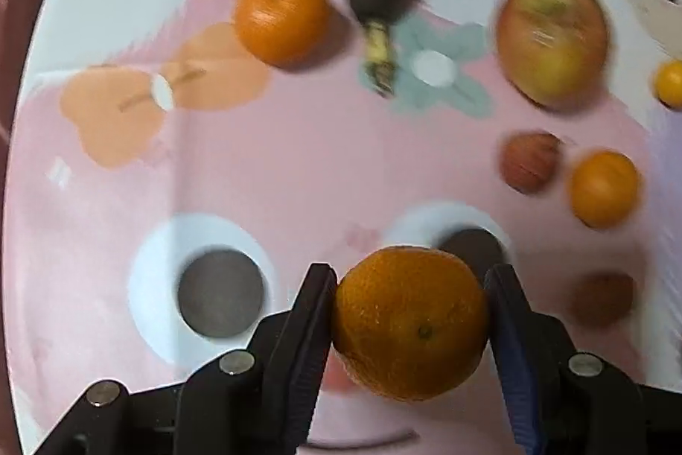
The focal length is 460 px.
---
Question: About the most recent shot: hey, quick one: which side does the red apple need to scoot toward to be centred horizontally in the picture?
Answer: left

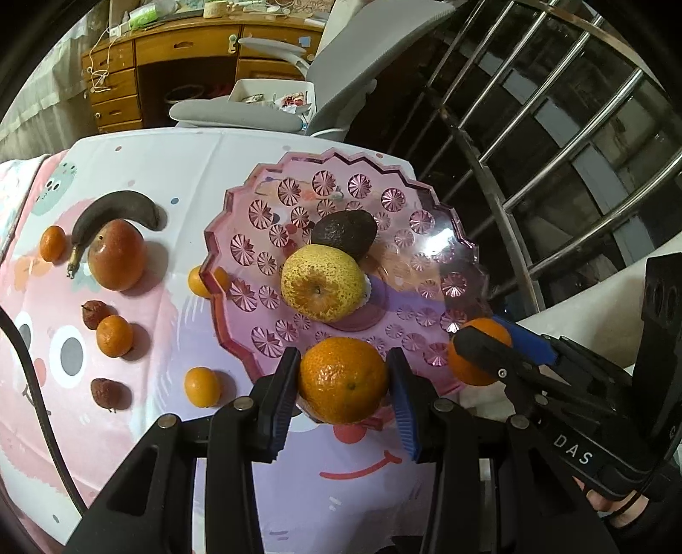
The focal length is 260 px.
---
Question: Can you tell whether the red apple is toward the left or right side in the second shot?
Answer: left

